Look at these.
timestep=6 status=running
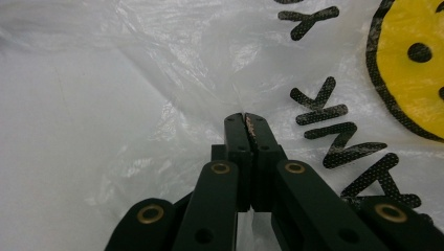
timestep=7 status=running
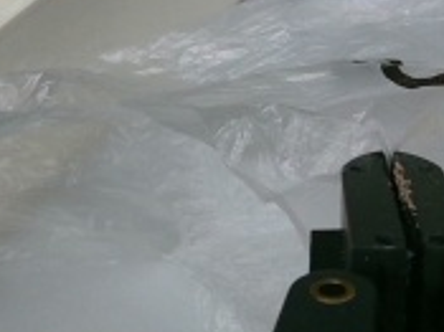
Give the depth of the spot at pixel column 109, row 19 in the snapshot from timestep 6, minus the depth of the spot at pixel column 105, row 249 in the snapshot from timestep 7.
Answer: -10.7 cm
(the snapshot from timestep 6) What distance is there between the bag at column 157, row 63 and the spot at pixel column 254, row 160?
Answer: About 9.6 cm
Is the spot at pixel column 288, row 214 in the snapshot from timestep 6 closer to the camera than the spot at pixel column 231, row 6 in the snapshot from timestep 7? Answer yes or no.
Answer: Yes
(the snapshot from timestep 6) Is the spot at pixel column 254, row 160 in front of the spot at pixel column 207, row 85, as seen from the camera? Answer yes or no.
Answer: Yes
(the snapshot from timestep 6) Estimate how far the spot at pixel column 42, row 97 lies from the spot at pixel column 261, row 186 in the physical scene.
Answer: About 15.2 cm
